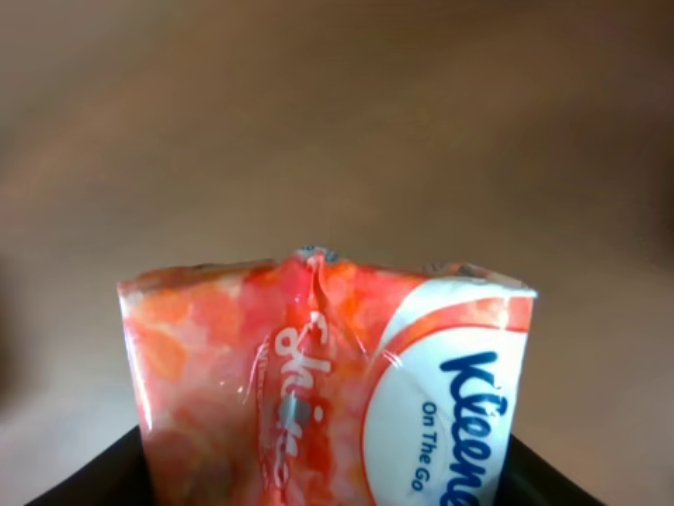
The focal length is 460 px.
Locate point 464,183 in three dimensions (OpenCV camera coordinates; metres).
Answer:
(0.076, -0.042, 0.275)

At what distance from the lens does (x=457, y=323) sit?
0.213 feet

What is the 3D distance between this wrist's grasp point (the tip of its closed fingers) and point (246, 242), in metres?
0.21

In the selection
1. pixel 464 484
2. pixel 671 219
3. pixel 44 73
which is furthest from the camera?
pixel 44 73

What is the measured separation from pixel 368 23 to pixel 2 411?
14.59 inches

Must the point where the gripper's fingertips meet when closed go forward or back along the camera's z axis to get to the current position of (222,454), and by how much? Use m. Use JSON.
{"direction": "back", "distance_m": 0.027}

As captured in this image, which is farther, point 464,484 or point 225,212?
point 225,212

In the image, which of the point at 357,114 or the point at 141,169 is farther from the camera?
the point at 141,169

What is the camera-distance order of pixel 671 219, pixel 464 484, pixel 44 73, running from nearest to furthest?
pixel 464 484
pixel 671 219
pixel 44 73

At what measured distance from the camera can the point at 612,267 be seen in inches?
10.06

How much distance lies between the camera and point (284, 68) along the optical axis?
0.30 m

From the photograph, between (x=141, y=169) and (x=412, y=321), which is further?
(x=141, y=169)

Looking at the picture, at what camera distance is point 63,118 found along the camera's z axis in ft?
1.03

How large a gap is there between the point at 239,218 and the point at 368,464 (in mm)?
247

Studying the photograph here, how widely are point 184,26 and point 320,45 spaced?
0.319ft

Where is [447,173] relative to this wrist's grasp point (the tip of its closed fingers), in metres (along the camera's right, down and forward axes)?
(0.070, -0.082, 0.182)

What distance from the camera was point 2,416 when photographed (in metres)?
0.32

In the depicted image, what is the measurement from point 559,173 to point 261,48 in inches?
8.16

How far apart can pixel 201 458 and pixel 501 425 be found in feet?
0.14

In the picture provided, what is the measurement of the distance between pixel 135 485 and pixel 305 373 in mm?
30

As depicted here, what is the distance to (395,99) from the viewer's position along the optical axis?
0.945 ft

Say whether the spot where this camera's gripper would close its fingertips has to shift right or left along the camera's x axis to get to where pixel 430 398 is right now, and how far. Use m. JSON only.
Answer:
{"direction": "right", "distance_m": 0.017}

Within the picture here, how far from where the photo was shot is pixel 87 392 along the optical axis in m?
0.30

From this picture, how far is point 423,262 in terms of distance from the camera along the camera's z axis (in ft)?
0.90

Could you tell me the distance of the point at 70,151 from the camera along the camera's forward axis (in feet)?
1.08

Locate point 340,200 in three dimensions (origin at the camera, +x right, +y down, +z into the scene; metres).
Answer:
(0.002, -0.033, 0.287)

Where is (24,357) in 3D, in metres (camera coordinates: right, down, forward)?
(-0.224, 0.075, 0.317)
